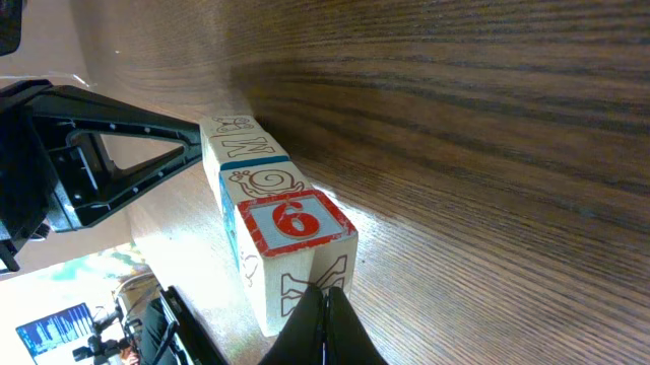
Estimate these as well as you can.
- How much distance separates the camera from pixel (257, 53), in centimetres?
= 17.1
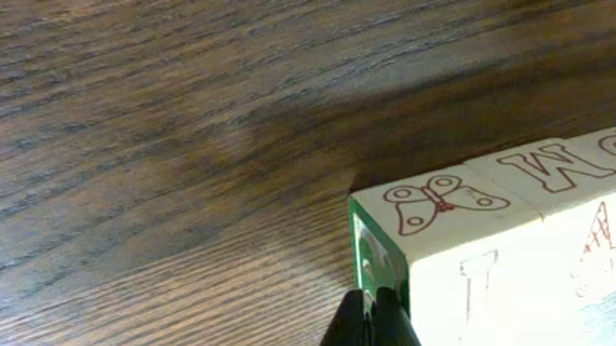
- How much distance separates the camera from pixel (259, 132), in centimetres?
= 9.9
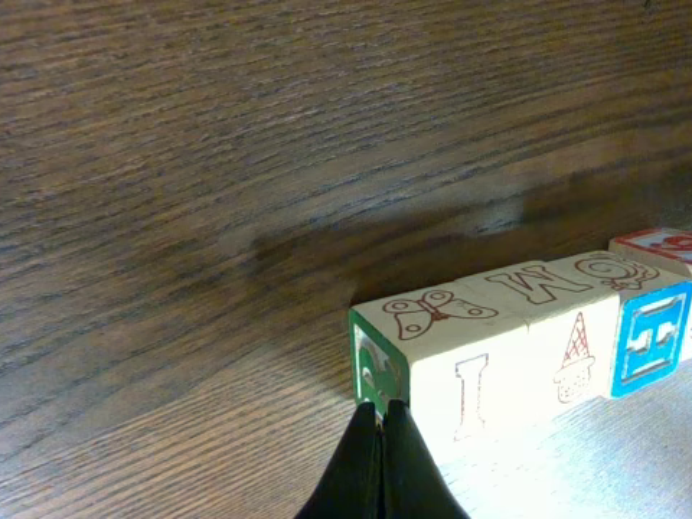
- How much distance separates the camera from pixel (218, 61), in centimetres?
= 9.0
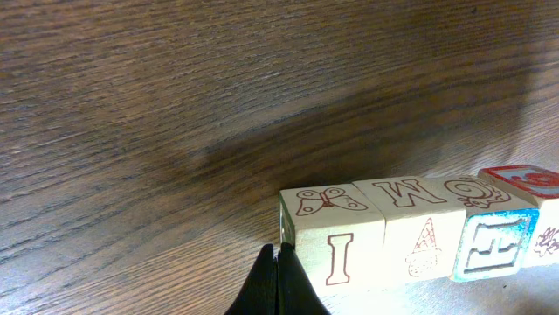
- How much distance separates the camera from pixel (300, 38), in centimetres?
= 10.1
